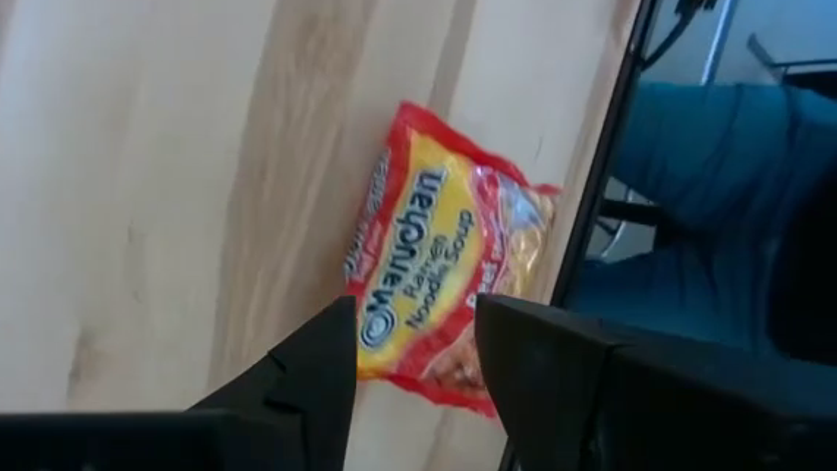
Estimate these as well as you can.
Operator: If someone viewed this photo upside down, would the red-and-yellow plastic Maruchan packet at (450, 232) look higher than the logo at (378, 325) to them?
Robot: no
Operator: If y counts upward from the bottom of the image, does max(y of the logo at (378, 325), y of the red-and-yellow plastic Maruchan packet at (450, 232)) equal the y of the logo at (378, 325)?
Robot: no
